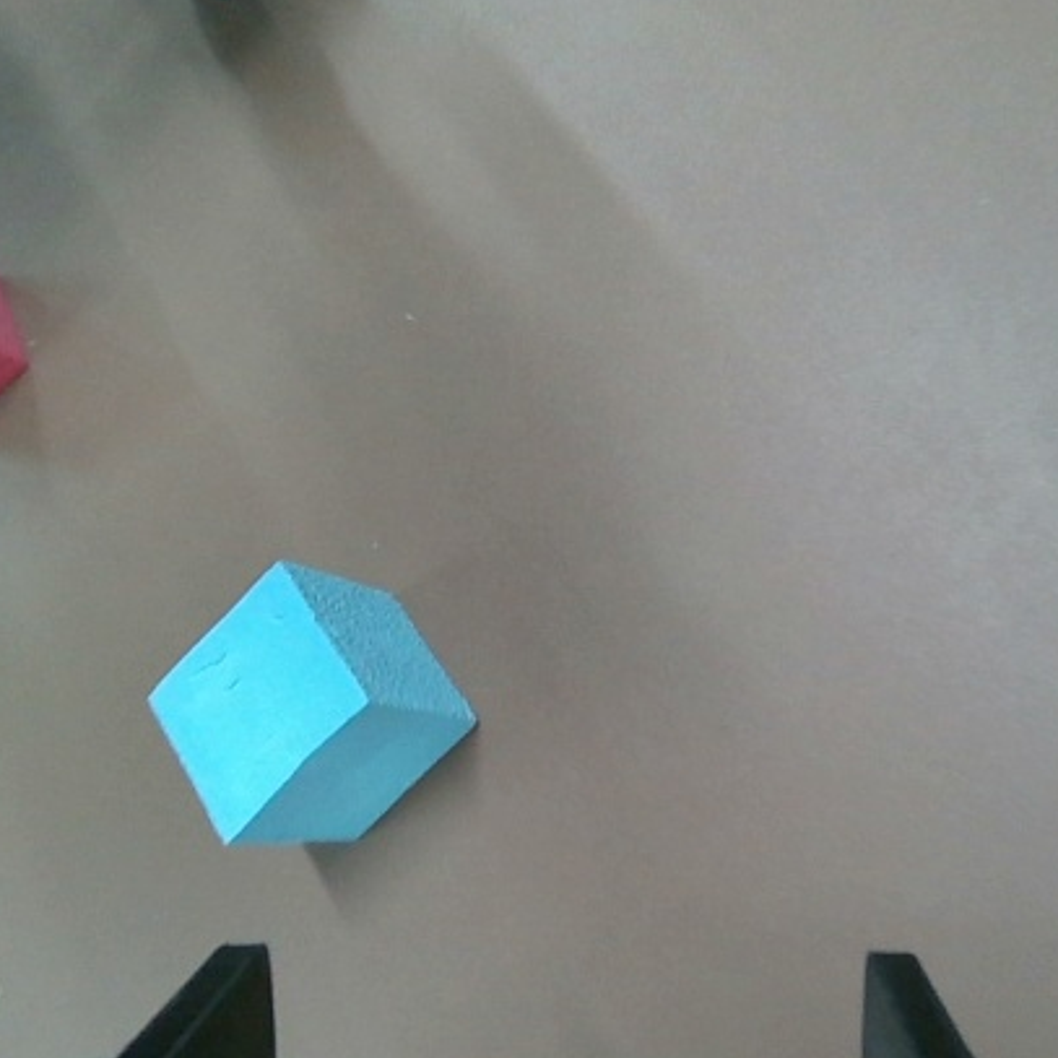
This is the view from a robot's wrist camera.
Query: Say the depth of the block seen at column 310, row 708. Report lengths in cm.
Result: The block seen at column 310, row 708 sits 28.7 centimeters from the camera.
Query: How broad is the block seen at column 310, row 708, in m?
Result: The width across the block seen at column 310, row 708 works out to 0.090 meters.
